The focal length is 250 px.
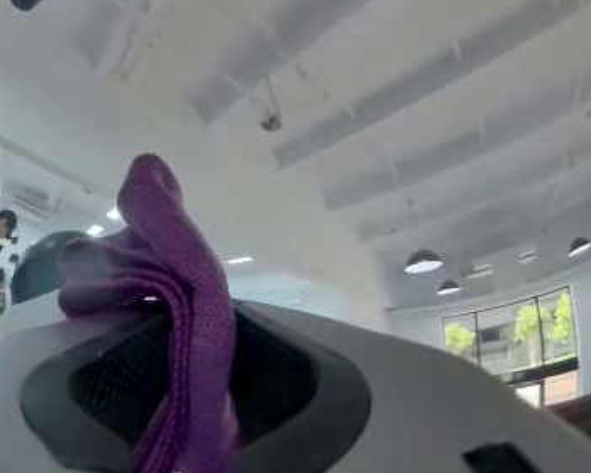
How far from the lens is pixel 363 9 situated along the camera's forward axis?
76.22 inches

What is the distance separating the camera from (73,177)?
176.0cm

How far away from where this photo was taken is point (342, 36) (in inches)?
91.62

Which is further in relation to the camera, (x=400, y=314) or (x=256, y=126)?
(x=400, y=314)

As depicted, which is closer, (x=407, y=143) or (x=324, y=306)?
(x=407, y=143)

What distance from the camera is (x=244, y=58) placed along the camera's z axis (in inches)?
90.80

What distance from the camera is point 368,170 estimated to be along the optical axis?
14.801 ft

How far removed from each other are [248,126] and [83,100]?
2.21m

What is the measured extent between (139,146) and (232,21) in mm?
1686

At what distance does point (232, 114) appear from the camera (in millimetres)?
3081

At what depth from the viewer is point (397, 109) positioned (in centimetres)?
315.8

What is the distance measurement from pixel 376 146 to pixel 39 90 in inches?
177.72

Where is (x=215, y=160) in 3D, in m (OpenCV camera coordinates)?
(-1.041, -1.020, 3.242)

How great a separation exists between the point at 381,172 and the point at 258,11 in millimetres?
3383

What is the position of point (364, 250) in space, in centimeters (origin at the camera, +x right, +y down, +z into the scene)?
(169.4, 34.8, 665.6)

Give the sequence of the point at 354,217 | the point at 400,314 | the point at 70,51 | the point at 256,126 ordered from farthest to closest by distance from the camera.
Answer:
the point at 400,314
the point at 354,217
the point at 256,126
the point at 70,51

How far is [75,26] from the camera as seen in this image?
52.50 inches
